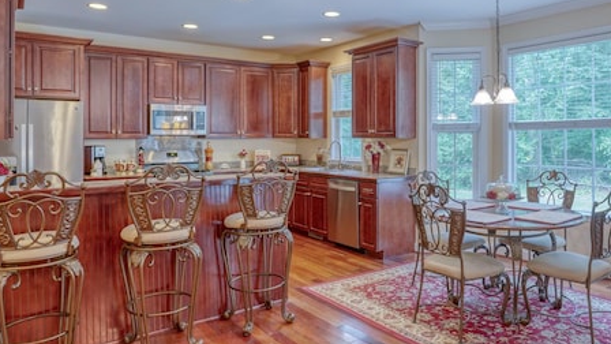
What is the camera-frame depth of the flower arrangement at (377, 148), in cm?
599.6
